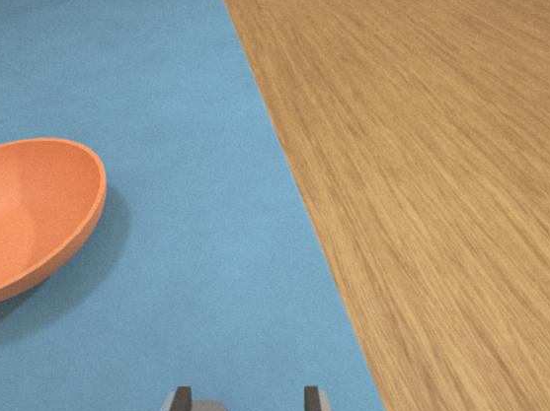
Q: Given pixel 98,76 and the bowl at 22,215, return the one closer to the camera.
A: The bowl at 22,215.
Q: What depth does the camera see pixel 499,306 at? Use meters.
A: About 1.013 m.
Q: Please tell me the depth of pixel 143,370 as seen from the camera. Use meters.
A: About 0.175 m.
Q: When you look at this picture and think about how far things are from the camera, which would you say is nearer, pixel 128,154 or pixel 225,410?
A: Pixel 225,410.
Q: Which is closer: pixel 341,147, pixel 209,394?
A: Pixel 209,394.
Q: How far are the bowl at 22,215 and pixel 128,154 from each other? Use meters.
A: About 0.085 m.
